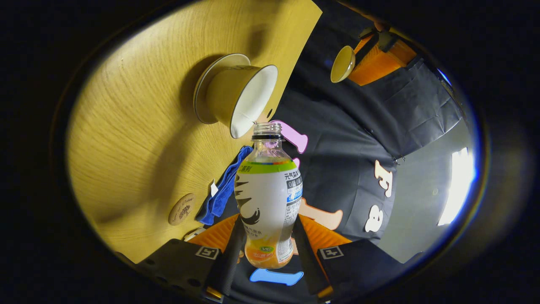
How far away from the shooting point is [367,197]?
828 mm

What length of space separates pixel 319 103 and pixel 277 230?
1.01 metres

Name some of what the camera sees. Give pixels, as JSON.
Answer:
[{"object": "teacup", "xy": [242, 99]}, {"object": "water bottle", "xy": [270, 190]}, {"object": "round coaster", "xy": [182, 209]}]

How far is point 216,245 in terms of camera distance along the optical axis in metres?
0.07

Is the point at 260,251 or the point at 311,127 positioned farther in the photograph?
the point at 311,127

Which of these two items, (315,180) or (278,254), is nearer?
(278,254)

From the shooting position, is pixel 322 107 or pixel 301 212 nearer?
pixel 301 212

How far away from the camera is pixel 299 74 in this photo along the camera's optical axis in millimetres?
729

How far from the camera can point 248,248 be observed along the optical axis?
4.57 inches

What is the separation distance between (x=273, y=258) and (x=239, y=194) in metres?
0.10

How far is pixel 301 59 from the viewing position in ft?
1.98

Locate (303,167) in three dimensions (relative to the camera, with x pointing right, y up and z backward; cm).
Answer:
(20.0, -8.7, -81.5)

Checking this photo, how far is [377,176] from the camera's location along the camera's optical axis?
0.93m

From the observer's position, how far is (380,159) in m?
0.98

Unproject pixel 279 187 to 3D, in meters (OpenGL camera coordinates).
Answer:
(0.006, -0.026, -0.092)

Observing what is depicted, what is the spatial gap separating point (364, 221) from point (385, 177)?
0.56 meters

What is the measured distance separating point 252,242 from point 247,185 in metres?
0.08

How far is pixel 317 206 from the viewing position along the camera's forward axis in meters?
0.72
